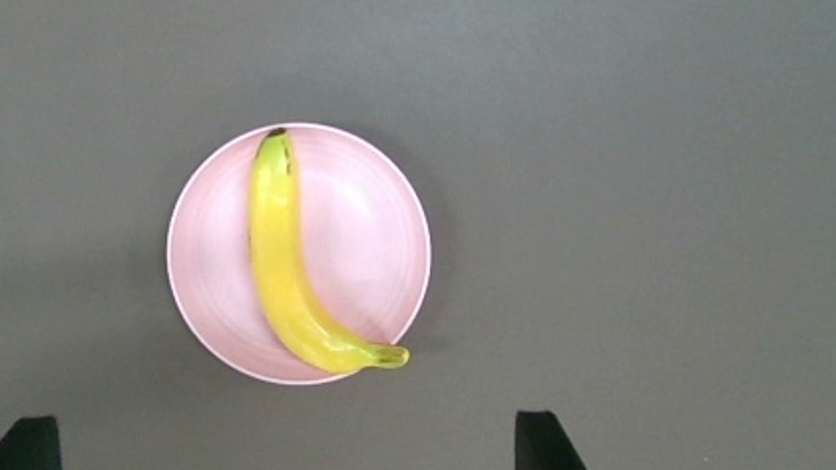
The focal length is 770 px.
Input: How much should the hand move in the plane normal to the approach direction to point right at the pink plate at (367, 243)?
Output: You'd move 0.036 m right and 0.065 m down.
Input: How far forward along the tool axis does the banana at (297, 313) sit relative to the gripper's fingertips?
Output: 0.387 m along the approach axis.
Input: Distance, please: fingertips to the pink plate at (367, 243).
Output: About 0.431 m straight-line.
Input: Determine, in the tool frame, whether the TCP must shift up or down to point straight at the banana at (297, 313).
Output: Shift down.
